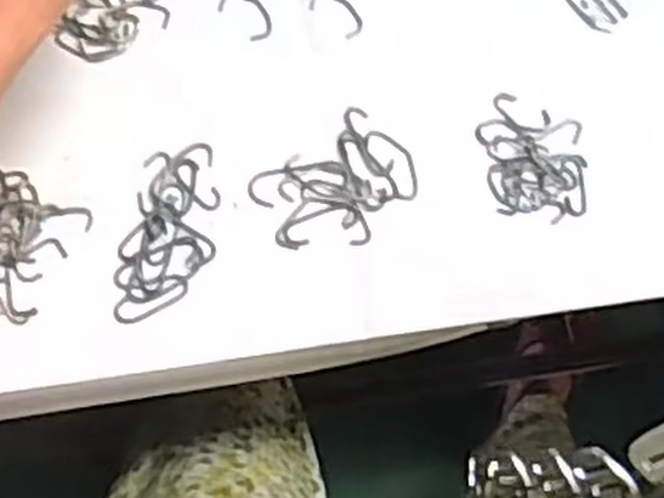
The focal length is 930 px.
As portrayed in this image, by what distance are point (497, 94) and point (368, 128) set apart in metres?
0.074

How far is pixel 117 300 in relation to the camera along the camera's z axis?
0.472 metres

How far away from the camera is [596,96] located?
51.0cm

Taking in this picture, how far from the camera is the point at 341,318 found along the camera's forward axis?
0.474 meters

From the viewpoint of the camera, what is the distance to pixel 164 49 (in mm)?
506

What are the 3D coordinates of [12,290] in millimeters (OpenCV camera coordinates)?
(-160, 20, 469)

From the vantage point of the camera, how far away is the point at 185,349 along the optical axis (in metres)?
0.468

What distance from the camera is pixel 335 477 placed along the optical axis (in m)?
1.208

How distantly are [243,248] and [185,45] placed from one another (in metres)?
0.121

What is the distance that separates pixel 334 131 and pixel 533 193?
110mm

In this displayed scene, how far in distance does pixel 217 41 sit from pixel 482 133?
0.506 ft

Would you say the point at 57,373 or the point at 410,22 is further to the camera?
the point at 410,22

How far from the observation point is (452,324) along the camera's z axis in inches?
18.65

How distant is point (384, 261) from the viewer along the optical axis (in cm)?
48.0

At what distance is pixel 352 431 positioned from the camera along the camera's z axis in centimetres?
121.9

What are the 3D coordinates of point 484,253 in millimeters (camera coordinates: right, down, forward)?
(78, 1, 482)

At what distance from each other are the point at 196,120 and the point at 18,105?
9.6cm

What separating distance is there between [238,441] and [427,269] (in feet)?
0.778

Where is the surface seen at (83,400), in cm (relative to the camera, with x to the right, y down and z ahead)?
(-12.3, 7.3, 46.9)
